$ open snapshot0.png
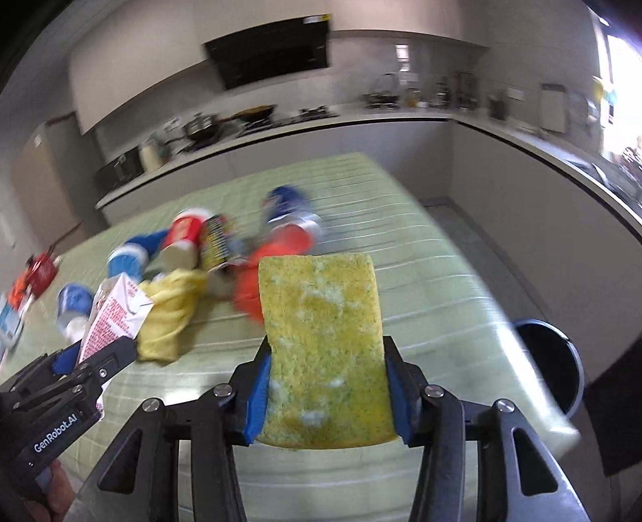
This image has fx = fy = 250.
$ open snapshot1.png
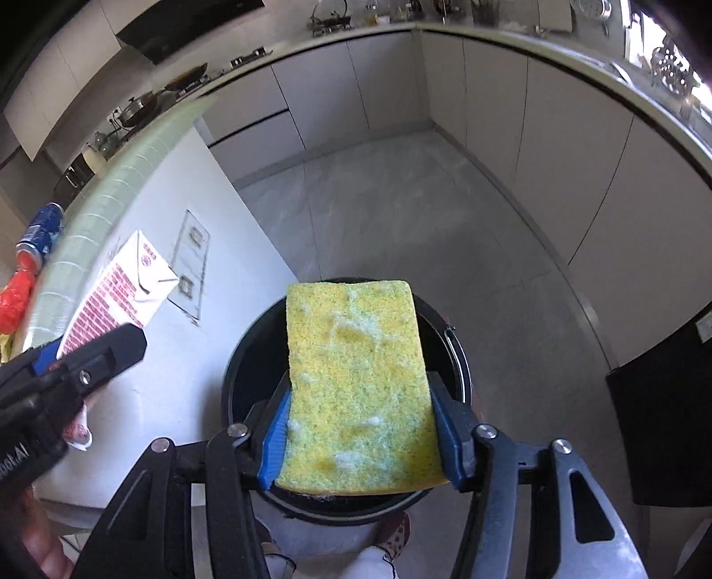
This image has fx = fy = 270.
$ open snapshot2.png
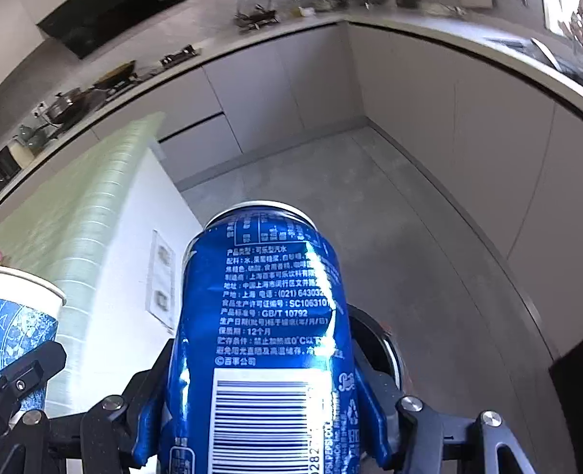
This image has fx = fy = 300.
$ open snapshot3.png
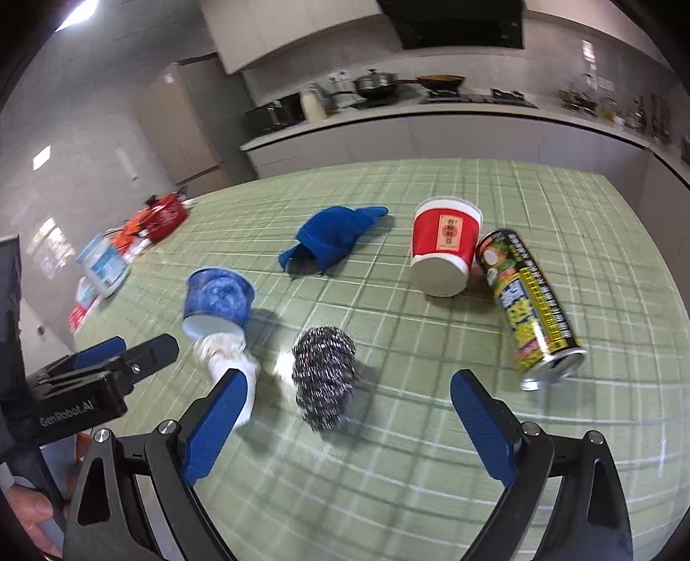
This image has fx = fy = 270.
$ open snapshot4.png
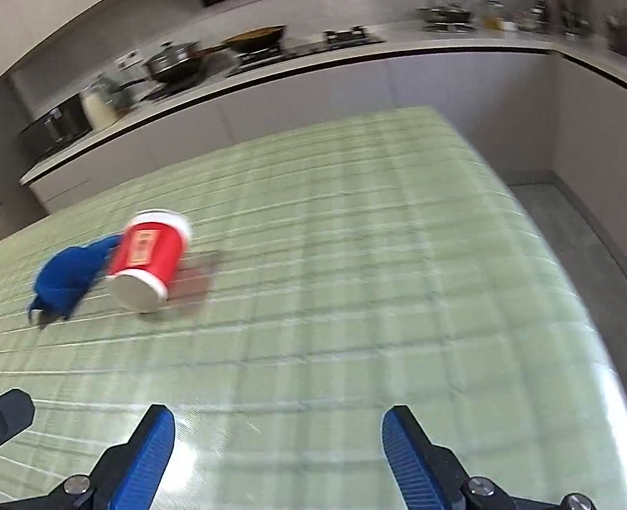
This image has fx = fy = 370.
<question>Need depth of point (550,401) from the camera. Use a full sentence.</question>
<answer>The z-distance from the camera to point (550,401) is 16.6 cm.</answer>
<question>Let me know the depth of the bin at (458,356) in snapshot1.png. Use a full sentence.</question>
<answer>The camera sees the bin at (458,356) in snapshot1.png at a depth of 22.0 cm.</answer>
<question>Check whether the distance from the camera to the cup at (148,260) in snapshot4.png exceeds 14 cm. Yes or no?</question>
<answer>Yes</answer>
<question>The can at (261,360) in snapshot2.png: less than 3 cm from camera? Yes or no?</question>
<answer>No</answer>
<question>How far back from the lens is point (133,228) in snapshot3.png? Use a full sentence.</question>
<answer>The scene depth at point (133,228) in snapshot3.png is 62.8 cm.</answer>
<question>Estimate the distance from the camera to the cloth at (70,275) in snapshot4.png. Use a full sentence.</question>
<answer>From the lens, the cloth at (70,275) in snapshot4.png is about 35.3 cm away.</answer>
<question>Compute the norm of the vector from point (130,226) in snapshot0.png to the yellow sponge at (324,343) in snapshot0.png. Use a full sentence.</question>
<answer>The vector from point (130,226) in snapshot0.png to the yellow sponge at (324,343) in snapshot0.png has a length of 69.4 cm.</answer>
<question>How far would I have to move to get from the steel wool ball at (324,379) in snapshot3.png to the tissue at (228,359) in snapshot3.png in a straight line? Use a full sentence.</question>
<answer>The estimated distance from the tissue at (228,359) in snapshot3.png to the steel wool ball at (324,379) in snapshot3.png is 8.2 cm.</answer>
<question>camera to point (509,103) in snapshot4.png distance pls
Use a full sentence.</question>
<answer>The distance between the camera and point (509,103) in snapshot4.png comes out to 147.1 cm.</answer>
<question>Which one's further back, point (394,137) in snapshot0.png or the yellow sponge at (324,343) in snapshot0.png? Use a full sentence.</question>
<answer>Comparing the yellow sponge at (324,343) in snapshot0.png and point (394,137) in snapshot0.png, the more distant object is point (394,137) in snapshot0.png.</answer>
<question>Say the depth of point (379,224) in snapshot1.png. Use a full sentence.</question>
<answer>Measured from the camera, point (379,224) in snapshot1.png is 120.4 cm away.</answer>
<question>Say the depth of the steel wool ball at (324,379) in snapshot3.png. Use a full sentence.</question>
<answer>The steel wool ball at (324,379) in snapshot3.png is at a depth of 17.0 cm.</answer>
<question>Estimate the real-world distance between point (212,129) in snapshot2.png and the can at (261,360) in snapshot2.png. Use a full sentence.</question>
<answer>The actual distance between point (212,129) in snapshot2.png and the can at (261,360) in snapshot2.png is close to 180.7 cm.</answer>
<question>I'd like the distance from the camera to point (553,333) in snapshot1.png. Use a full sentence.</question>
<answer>Point (553,333) in snapshot1.png has a depth from the camera of 79.9 cm.</answer>
